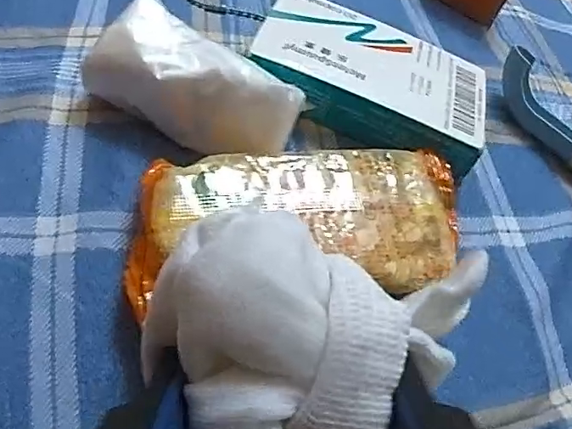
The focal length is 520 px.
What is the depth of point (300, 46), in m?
0.173
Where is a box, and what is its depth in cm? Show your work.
Pixel: (378, 86)
Edge pixels: (256, 35), (484, 131)
Size in the image = sqrt((484 - 256)^2 + (131 - 35)^2) = 247 px
Actual size: about 8.7 cm
Distance from the camera = focal length * actual size / size in the image = 520 * 8.7 / 247 = 18.3 cm
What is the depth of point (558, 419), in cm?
14.5
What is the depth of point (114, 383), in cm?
12.1
